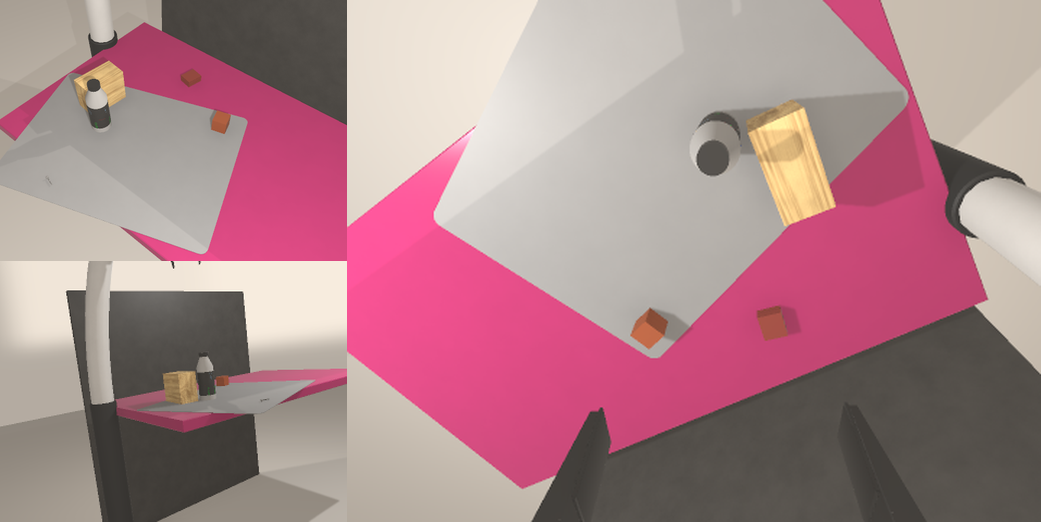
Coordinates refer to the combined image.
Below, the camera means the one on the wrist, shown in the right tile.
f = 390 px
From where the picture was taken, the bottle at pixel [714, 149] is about 14 inches away.
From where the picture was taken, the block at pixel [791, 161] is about 16 inches away.
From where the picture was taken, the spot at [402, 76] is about 44 inches away.
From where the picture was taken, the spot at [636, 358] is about 26 inches away.
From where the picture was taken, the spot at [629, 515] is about 30 inches away.
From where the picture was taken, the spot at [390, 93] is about 45 inches away.
